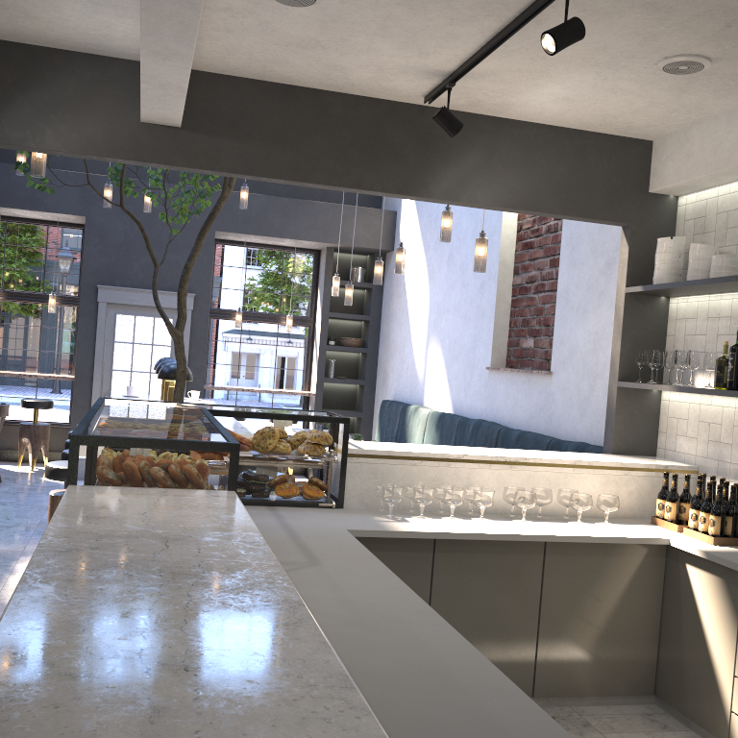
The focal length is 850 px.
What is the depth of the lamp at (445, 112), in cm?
417.3
